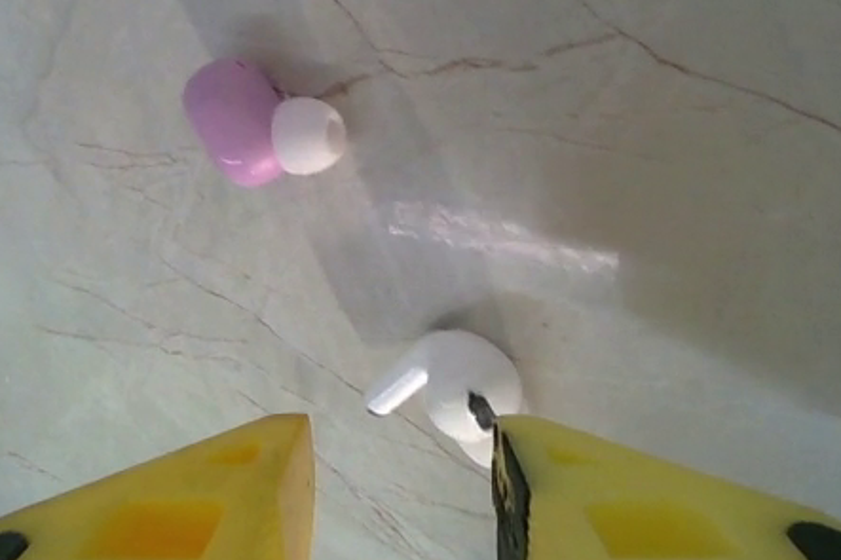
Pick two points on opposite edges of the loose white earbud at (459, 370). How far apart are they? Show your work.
Actual span ≈ 1.6 cm
Opposite edges: (434, 424), (477, 335)
Apparent span = √((477 - 434)² + (424 - 335)²) = 99 px
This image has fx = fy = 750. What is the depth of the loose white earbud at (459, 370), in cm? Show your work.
Depth = focal length · actual span / apparent span = 750 · 1.6 / 99 = 12.1 cm
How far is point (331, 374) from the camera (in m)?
0.146
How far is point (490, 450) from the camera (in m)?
0.130
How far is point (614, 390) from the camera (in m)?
0.112
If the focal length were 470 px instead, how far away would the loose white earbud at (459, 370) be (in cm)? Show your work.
Depth = focal length · actual span / apparent span = 470 · 1.6 / 99 = 7.6 cm
